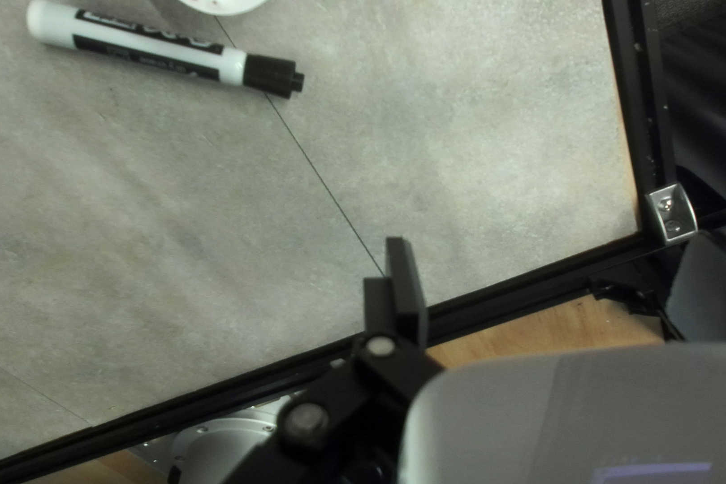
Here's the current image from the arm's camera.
How long is the metal bracket located at (675,226) from one end to the other? No need to be exact.

3 cm

How far off is the metal bracket located at (675,226) from whoever took this picture? No need to be exact.

28 cm

